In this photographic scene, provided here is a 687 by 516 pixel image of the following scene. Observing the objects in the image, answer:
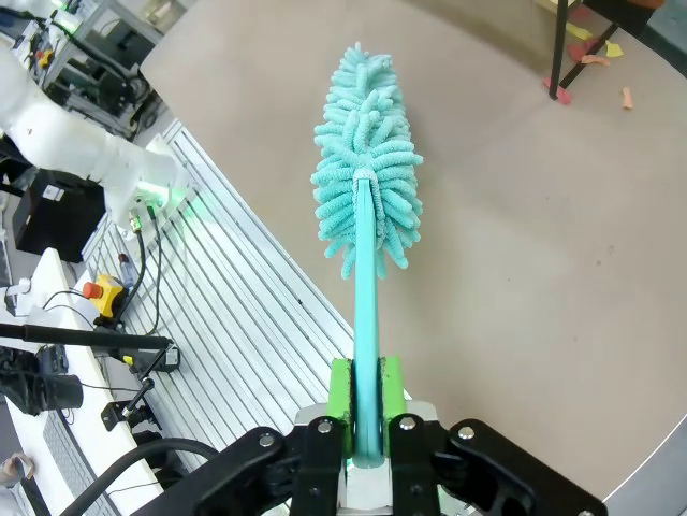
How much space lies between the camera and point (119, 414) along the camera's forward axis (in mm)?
646

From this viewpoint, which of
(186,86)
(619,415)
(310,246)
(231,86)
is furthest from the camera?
(186,86)

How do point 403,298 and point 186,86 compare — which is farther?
point 186,86

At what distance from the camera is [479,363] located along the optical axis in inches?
16.07

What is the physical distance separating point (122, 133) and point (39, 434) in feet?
5.939

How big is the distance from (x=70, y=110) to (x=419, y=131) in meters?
2.072

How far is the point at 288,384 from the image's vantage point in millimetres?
635

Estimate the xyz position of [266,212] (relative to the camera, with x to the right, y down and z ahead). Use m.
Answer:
(-0.107, -0.079, 0.543)

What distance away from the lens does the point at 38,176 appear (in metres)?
1.623

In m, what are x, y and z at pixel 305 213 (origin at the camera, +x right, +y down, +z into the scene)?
(-0.049, -0.074, 0.519)

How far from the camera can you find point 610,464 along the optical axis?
0.327m

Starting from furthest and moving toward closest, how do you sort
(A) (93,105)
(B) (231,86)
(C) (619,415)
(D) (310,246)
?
1. (A) (93,105)
2. (B) (231,86)
3. (D) (310,246)
4. (C) (619,415)

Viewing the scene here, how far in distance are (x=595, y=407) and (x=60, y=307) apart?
103.5 centimetres

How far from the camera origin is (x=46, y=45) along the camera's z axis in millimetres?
1394

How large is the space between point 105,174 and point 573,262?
811 mm

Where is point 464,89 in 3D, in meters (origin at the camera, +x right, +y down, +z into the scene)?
(0.164, -0.239, 0.466)

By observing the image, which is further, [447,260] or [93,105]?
[93,105]

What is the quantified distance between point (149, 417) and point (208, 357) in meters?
0.221

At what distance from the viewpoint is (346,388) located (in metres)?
0.127

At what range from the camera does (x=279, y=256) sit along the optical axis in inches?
26.93

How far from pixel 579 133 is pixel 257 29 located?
0.583m

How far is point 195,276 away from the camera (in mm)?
747

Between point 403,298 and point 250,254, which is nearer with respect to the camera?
point 403,298
